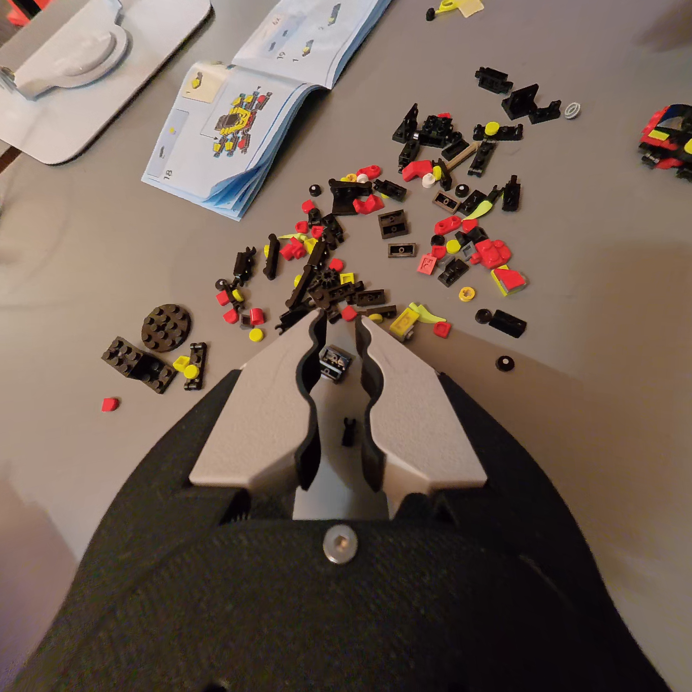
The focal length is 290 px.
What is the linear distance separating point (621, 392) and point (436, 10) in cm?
30.8

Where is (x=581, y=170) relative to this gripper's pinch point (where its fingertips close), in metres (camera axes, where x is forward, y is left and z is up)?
(0.018, -0.139, 0.089)

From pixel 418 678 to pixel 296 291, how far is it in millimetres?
156

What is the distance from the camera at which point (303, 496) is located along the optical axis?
0.474ft

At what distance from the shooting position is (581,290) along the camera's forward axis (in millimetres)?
151

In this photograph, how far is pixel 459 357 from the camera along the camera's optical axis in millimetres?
152

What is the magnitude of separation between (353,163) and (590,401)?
0.651 ft

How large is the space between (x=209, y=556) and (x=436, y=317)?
0.140m

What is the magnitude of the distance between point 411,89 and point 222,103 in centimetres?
13.8

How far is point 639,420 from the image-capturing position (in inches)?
5.13

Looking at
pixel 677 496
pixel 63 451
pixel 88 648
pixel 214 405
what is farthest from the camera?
pixel 63 451

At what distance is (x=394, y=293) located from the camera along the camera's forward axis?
0.168m

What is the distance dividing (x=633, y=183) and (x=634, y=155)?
0.020 m

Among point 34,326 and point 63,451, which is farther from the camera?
point 34,326

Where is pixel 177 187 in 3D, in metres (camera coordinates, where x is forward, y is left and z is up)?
(0.214, 0.124, 0.116)

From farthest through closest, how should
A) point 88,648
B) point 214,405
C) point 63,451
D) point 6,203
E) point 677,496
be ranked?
point 6,203 → point 63,451 → point 677,496 → point 214,405 → point 88,648

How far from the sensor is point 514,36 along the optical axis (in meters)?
0.209

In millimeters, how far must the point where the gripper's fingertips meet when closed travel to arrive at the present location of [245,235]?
102

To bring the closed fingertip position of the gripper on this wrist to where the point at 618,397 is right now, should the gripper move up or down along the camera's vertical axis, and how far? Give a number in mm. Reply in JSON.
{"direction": "down", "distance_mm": 38}

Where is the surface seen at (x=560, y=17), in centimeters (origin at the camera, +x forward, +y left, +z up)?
(20.7, -15.3, 23.4)

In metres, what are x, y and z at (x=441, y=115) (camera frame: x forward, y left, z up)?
(0.194, -0.064, 0.154)

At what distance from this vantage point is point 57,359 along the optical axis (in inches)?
7.60

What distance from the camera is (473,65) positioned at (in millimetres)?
208

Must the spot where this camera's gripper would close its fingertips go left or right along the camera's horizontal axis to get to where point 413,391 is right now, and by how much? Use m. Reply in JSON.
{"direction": "right", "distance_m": 0.021}

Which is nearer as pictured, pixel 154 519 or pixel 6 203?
pixel 154 519

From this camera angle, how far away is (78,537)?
0.156 m

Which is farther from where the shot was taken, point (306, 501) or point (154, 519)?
point (306, 501)
